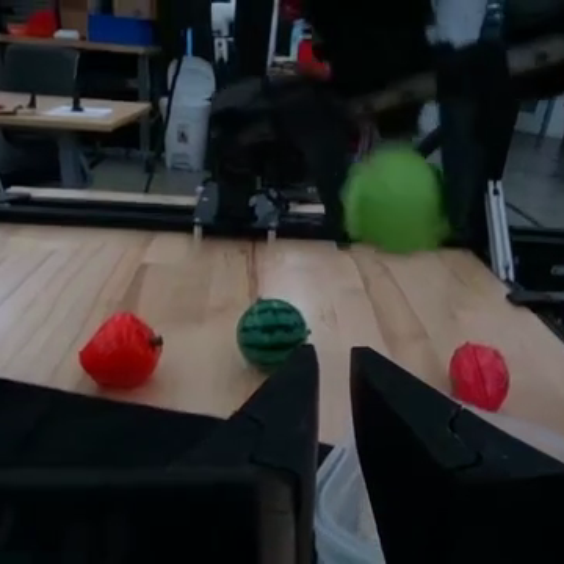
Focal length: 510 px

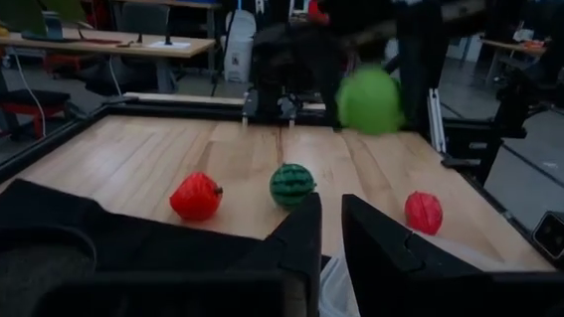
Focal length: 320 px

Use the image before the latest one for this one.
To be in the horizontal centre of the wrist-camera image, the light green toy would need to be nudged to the left.
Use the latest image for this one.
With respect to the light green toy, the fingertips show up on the left side of the frame.
